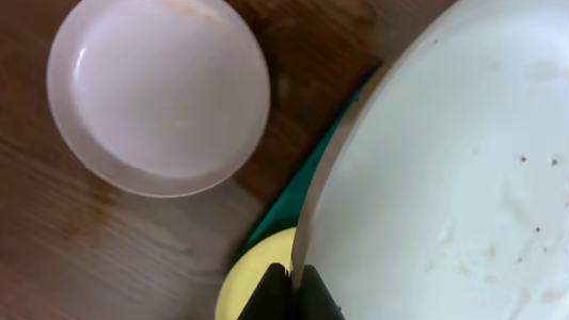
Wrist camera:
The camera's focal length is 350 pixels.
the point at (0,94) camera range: 31.0 cm
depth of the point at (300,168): 33.5 cm
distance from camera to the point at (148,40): 30.3 cm
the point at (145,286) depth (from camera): 35.6 cm
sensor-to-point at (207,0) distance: 28.9 cm
